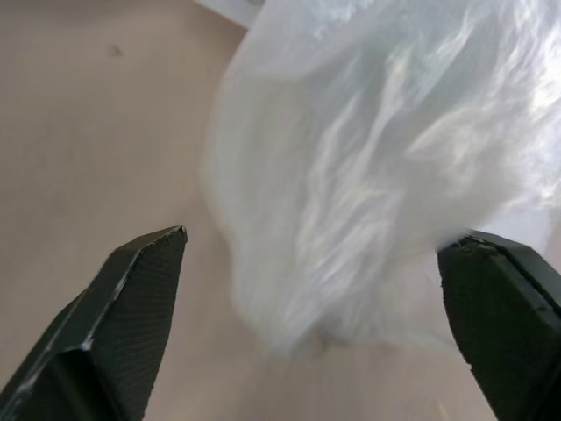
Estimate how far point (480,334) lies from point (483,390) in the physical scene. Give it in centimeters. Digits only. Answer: 1.3
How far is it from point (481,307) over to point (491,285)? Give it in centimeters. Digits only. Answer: 0.7
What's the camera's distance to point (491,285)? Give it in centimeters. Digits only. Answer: 7.5
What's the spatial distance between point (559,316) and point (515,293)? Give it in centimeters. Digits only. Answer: 0.8
